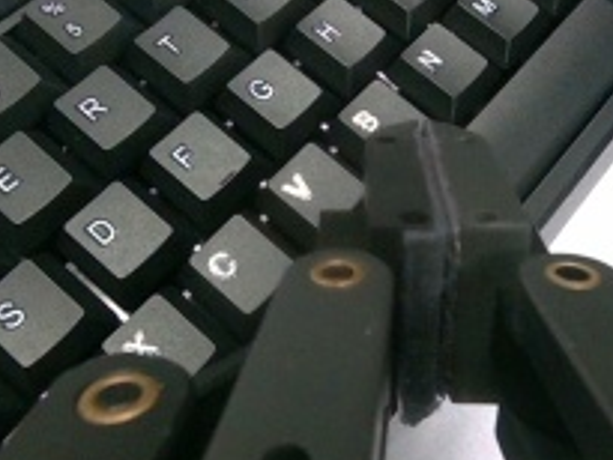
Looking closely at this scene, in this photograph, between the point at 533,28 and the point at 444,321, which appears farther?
the point at 533,28

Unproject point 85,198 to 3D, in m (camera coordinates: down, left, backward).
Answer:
(-0.005, 0.038, -0.117)

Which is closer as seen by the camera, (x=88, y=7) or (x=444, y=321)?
(x=444, y=321)

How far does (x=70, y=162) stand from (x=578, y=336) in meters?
0.091

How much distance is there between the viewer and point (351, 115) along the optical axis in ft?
0.398

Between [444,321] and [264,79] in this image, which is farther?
[264,79]

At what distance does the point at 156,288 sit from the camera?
0.371 feet

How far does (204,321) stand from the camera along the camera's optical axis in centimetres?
11.0

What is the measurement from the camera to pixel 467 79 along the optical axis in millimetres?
125

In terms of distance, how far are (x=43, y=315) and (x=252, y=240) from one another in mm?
35

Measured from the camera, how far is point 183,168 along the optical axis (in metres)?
0.116

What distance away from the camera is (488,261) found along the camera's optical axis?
0.255 ft

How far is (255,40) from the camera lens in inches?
5.08

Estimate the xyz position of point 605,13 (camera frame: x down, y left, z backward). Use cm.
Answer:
(-4.6, -6.4, -13.3)

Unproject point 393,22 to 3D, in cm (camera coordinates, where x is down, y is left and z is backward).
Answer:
(-4.2, -1.8, -13.1)

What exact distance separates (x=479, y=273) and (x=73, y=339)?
6.5 centimetres

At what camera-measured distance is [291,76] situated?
12.3 cm

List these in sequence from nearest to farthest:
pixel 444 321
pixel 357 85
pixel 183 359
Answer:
pixel 444 321 → pixel 183 359 → pixel 357 85

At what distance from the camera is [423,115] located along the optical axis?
122mm

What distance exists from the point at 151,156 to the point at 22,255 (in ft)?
0.088

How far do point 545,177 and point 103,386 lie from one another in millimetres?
93

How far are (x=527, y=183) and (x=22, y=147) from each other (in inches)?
3.58

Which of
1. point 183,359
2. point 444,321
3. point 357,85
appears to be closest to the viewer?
point 444,321
